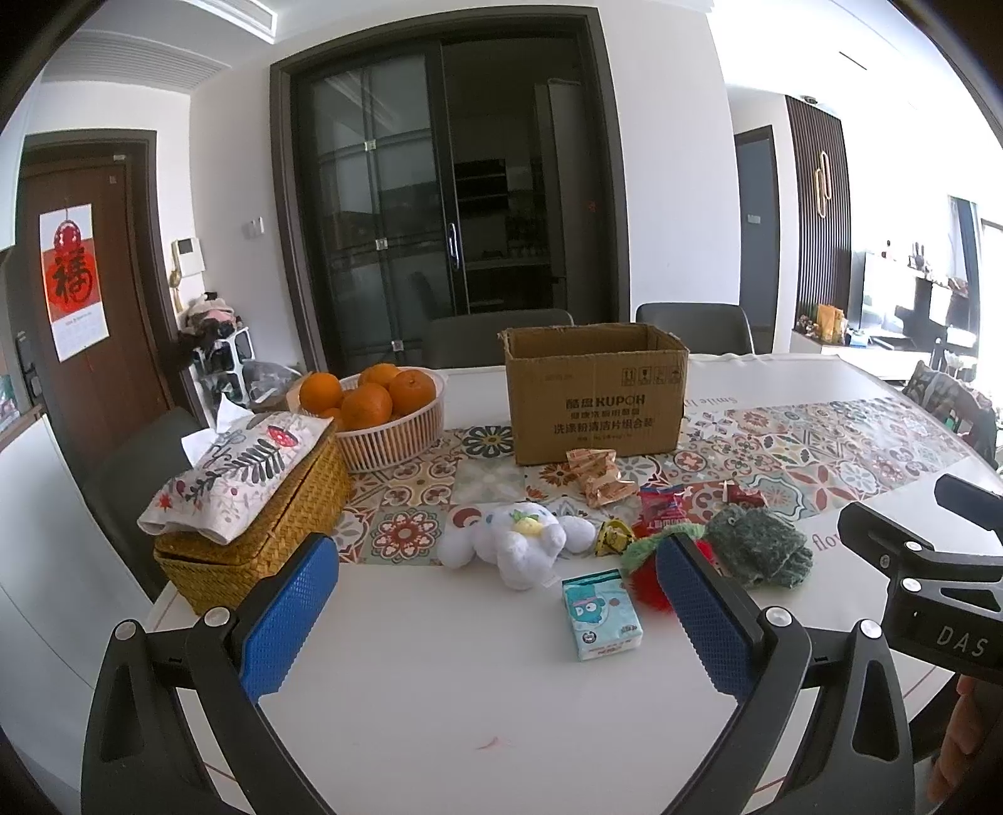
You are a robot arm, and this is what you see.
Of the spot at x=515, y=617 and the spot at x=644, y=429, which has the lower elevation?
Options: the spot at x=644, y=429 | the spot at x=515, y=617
the spot at x=515, y=617
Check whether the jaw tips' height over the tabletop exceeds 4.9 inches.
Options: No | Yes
Yes
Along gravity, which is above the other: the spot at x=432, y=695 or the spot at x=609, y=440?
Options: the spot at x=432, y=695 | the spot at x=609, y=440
the spot at x=609, y=440
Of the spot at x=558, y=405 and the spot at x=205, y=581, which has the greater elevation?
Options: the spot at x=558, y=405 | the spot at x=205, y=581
the spot at x=558, y=405
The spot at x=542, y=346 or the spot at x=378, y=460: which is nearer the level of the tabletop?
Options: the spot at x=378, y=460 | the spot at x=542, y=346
the spot at x=378, y=460
